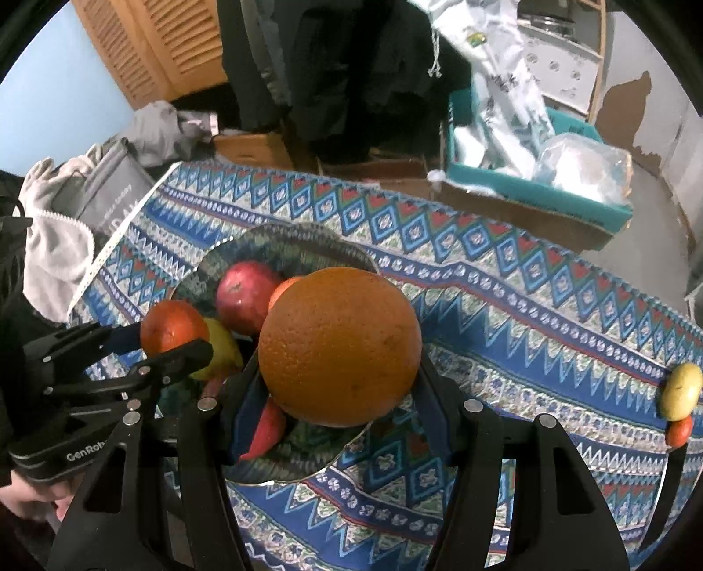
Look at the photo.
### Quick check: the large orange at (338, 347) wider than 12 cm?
No

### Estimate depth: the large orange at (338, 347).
8.2 cm

